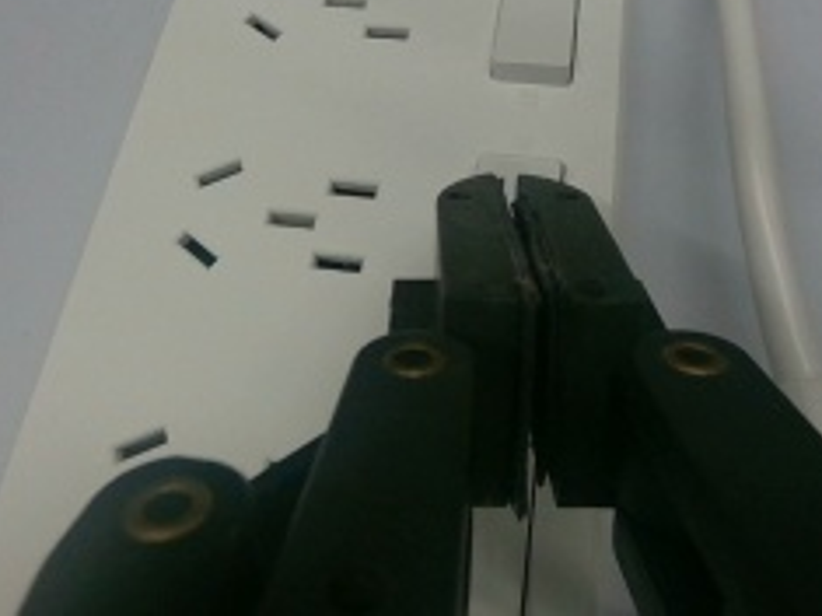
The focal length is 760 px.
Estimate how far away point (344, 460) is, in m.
0.06
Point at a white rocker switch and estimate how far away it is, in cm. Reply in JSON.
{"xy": [529, 36], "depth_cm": 13.1}
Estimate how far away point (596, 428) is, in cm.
7.6
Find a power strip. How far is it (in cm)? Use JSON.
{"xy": [386, 61], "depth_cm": 13.3}
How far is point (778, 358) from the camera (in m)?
0.11
